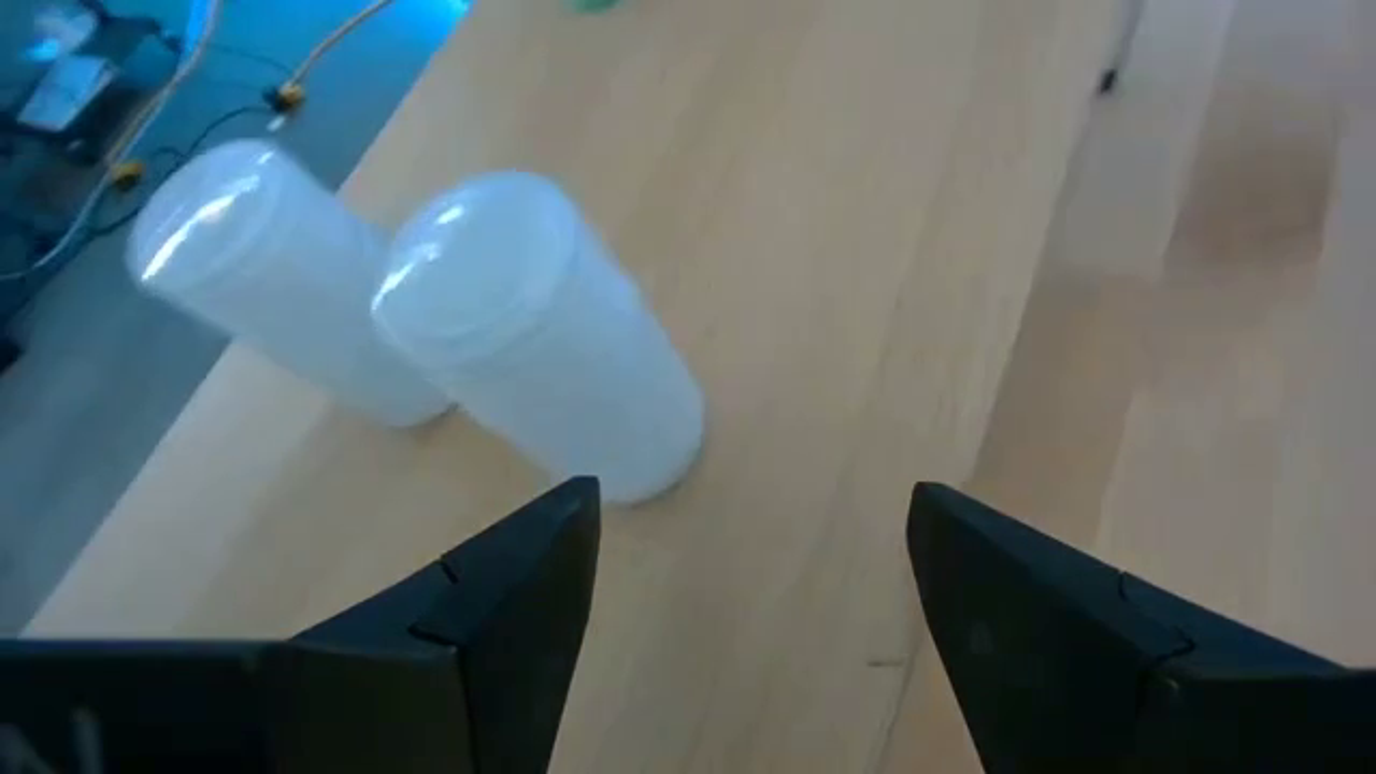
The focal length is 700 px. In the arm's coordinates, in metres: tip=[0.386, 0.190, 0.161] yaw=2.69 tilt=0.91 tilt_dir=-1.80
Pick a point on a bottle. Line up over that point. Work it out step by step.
Bottle: pixel (508, 304)
Spot straight below the gripper: (782, 553)
Error right in the image ≈ -0.026 m
Error up in the image ≈ 0.019 m
Image right, in the arm's axes = (cos(yaw), sin(yaw)) = (cos(2.69), sin(2.69)) = (-0.900, 0.436)
Image up, in the arm's axes = (-sin(yaw), cos(yaw)) = (-0.436, -0.900)
Move = error right · image right + error up · image up = -0.026 · (-0.900, 0.436) + 0.019 · (-0.436, -0.900) = (0.015, -0.028) m
Target = tip + move = (0.386, 0.190) + (0.015, -0.028) = (0.401, 0.162) m
Distance to move = √(0.015² + (-0.028)²) = 0.032 m
Lined up before moving (within 0.02 m)? 0.032 ≥ 0.02, so no
